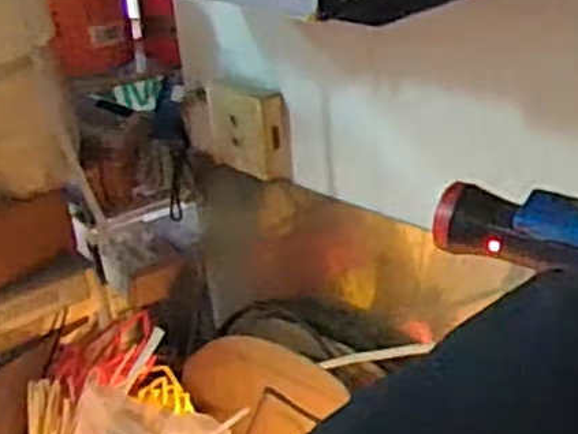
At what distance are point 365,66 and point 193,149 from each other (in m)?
0.320

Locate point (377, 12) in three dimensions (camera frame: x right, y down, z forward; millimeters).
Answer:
(47, -108, 466)

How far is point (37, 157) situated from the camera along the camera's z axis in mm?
819

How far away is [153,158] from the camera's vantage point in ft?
3.429

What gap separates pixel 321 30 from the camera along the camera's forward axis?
2.405 feet

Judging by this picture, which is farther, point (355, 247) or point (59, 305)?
point (355, 247)

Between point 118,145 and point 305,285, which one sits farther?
point 305,285

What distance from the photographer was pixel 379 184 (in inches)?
29.26

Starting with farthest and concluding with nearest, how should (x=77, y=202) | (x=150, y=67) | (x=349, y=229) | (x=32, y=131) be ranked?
1. (x=349, y=229)
2. (x=150, y=67)
3. (x=77, y=202)
4. (x=32, y=131)

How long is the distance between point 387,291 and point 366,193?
34.3 centimetres

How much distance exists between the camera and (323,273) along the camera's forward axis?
1079mm

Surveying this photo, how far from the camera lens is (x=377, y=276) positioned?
42.34 inches

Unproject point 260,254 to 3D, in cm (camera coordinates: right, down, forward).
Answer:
(-3.7, 4.9, 113.2)

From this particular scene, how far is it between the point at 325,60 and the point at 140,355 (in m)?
0.343

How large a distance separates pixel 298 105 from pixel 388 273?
351 mm

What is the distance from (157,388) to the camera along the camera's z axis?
88.6 centimetres

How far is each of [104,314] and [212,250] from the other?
0.511ft

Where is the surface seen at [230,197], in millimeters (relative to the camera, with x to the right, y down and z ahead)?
(-72, -24, 1060)

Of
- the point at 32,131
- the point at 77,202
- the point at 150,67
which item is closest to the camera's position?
the point at 32,131

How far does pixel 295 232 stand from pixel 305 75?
42.7 centimetres

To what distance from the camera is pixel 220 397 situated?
37.67 inches

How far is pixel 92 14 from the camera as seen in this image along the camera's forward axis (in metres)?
0.890
